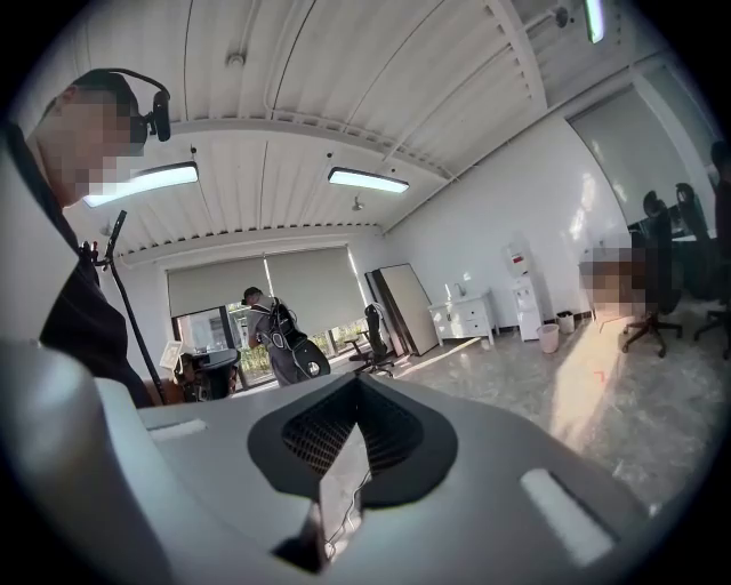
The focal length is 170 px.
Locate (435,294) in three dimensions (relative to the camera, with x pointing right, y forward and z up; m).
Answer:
(1.627, 3.529, -0.117)

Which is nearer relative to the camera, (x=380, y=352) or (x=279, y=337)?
(x=279, y=337)

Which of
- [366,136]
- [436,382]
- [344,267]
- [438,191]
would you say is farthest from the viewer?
[344,267]

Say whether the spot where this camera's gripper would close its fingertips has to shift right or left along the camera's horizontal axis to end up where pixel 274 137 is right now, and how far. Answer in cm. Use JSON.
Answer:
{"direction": "left", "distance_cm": 73.8}

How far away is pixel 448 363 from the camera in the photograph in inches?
90.63

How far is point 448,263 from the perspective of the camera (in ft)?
10.335

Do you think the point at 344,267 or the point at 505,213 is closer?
the point at 505,213

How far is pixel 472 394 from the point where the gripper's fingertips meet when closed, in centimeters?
202.5

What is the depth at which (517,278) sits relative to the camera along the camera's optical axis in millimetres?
1892

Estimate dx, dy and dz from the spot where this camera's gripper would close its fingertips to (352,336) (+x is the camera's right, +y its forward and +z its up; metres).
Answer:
(-0.151, 3.437, -0.948)

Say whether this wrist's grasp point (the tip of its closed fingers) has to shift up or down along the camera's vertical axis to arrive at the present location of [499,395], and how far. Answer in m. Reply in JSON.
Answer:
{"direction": "down", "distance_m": 0.959}

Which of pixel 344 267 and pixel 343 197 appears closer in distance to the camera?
pixel 343 197

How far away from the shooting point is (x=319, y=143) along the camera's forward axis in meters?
1.370

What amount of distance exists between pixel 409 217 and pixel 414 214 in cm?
15.1

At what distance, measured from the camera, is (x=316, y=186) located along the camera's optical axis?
226.1 centimetres

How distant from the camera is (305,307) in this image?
3.155 meters

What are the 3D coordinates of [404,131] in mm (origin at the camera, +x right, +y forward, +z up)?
(513, 1536, 1785)

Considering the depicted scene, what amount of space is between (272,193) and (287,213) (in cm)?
56.2

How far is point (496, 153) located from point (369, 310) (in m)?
3.329

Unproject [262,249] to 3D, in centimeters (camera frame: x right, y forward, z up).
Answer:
(-176.2, 284.6, 70.6)

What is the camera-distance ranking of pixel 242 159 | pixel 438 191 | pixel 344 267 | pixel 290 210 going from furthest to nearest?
pixel 344 267, pixel 438 191, pixel 290 210, pixel 242 159

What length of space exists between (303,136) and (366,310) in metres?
2.375

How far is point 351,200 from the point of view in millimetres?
2858

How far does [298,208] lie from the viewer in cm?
261.8

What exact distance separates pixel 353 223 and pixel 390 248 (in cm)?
118.9

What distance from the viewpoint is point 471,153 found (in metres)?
2.081

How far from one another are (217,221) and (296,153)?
1.592 meters
